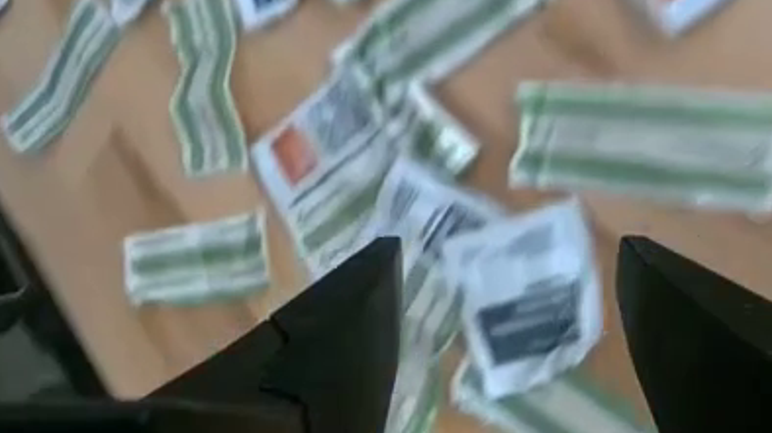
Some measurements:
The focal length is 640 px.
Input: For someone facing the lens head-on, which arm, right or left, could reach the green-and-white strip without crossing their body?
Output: left
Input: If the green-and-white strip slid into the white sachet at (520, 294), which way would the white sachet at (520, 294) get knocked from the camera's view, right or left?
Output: left
